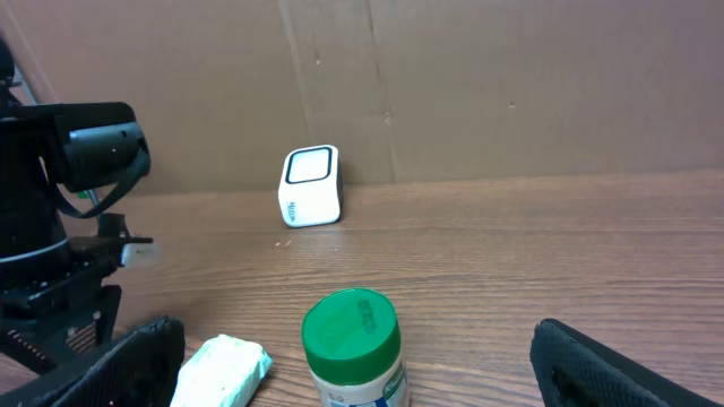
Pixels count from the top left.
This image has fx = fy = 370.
* **the green-lidded jar camera depth:** 241 mm
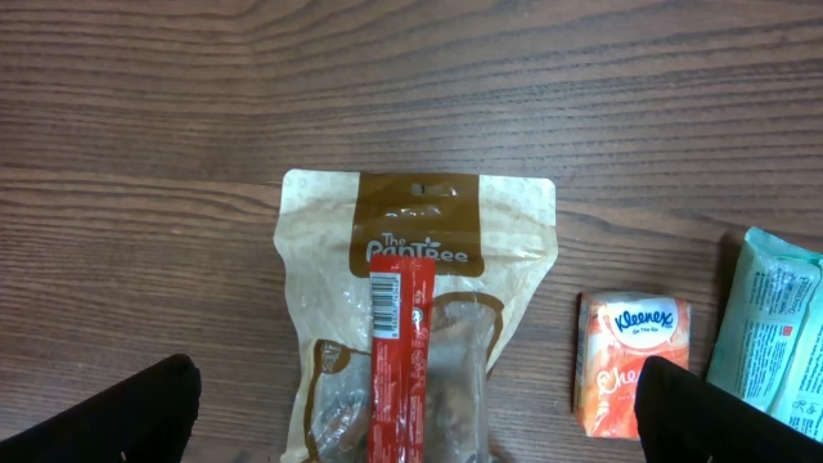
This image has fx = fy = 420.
* **the teal wipes packet camera depth:** 217 mm
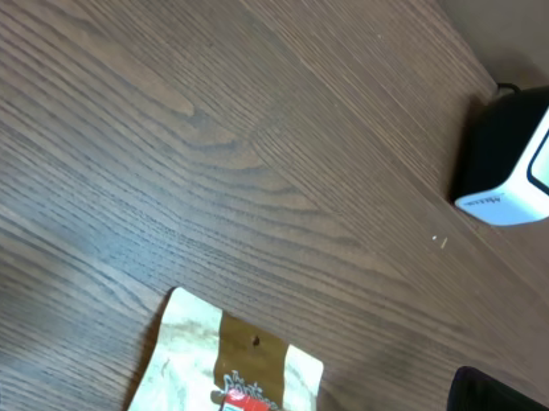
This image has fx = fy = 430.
* **the beige snack bag at 217,356 camera depth:** 285 mm
